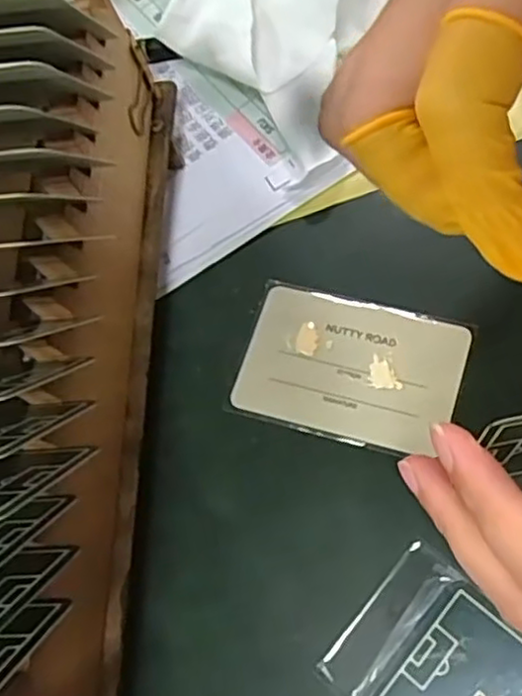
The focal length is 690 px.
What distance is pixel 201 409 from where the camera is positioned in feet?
0.901

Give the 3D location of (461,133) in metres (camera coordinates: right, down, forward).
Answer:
(0.043, -0.046, 0.146)

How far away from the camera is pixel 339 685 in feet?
0.751

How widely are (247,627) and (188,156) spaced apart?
0.204 m

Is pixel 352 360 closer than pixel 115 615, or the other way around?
pixel 115 615

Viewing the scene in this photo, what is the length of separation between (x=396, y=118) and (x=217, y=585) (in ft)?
0.564

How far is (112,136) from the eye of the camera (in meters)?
0.266

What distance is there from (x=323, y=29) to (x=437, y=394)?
165mm

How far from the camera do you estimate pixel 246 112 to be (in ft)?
1.062

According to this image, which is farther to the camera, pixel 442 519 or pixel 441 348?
pixel 441 348

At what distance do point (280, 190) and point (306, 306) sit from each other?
0.056 meters

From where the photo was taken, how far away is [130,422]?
0.259 meters

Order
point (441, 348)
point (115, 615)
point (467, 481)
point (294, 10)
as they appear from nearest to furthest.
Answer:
point (467, 481) → point (115, 615) → point (441, 348) → point (294, 10)

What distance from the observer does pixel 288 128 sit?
0.309m

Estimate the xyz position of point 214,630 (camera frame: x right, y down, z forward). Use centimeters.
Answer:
(-1.6, 9.9, 24.4)

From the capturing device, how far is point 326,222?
0.977 feet

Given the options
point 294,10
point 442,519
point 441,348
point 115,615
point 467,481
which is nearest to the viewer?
point 467,481

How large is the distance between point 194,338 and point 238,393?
3.2 centimetres

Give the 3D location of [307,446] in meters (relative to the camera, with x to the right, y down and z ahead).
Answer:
(0.018, 0.037, 0.261)

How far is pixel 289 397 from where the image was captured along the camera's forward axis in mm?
269

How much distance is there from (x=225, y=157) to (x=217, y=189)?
1.7cm

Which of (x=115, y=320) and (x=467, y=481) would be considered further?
(x=115, y=320)

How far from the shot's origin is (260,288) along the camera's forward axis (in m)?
0.290
